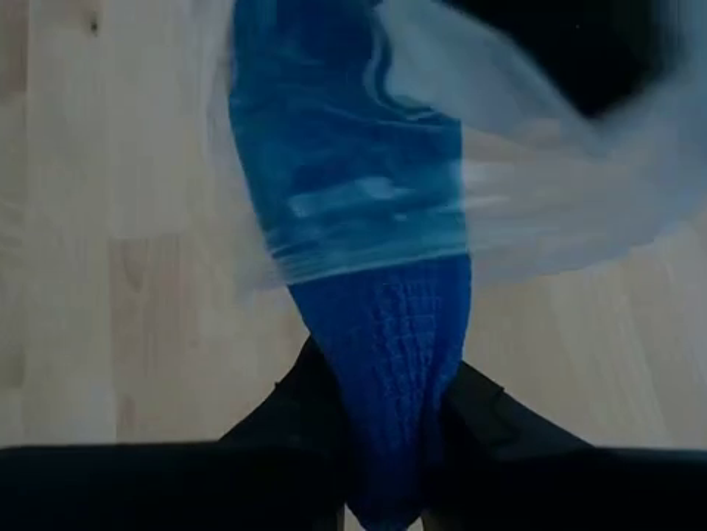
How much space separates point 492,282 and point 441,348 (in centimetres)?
17.5

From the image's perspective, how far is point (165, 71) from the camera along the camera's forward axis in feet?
0.866

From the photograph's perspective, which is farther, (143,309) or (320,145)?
(143,309)

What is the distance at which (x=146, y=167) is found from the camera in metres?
0.250

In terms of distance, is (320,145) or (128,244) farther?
(128,244)

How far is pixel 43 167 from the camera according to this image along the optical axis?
0.246 metres

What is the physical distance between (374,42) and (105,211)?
204 millimetres

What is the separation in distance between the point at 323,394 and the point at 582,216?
0.742ft

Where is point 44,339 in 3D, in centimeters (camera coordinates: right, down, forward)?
(-15.2, 3.7, 22.5)

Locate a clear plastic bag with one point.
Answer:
(339,164)

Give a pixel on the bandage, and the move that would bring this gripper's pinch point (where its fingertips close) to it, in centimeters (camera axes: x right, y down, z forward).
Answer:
(386, 347), offset (0.1, -0.6, -3.3)

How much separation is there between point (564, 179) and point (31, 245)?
0.927 ft

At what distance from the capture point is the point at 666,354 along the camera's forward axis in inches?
9.46

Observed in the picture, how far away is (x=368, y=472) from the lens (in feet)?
0.243

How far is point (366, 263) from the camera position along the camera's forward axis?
80 mm

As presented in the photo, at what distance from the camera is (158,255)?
238 mm

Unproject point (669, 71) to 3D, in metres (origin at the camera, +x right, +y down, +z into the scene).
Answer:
(0.180, -0.110, 0.279)

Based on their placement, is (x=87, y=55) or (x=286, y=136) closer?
(x=286, y=136)

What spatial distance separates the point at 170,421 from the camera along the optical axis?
0.219m
